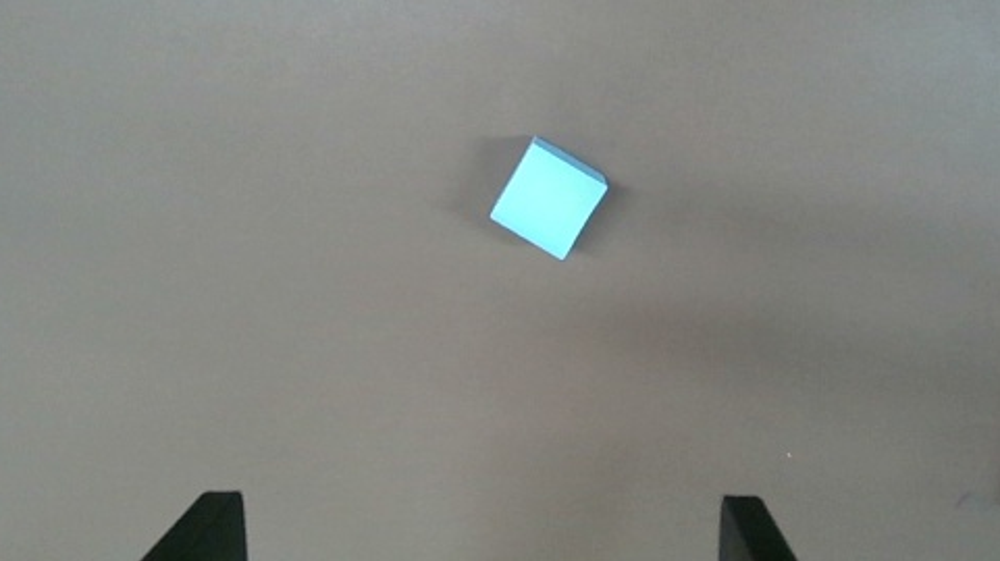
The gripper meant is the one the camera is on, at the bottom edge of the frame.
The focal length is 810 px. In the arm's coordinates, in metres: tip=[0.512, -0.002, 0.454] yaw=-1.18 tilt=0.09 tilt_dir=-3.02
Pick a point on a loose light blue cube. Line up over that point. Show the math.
Loose light blue cube: at (551, 196)
Where the gripper would land: (531, 227)
Offset right in the image ≈ 0.014 m
Offset up in the image ≈ 0.021 m
Image right, in the arm's axes = (cos(yaw), sin(yaw)) = (cos(-1.18), sin(-1.18)) = (0.381, -0.925)
Image up, in the arm's axes = (-sin(yaw), cos(yaw)) = (0.925, 0.381)
Move = offset right × image right + offset up × image up = 0.014 × (0.381, -0.925) + 0.021 × (0.925, 0.381) = (0.025, -0.005) m
New position = tip + move = (0.512, -0.002) + (0.025, -0.005) = (0.537, -0.007) m
Distance to move = √(0.025² + (-0.005)²) = 0.025 m
Lined up to begin with (within 0.02 m)? 0.025 ≥ 0.02, so no
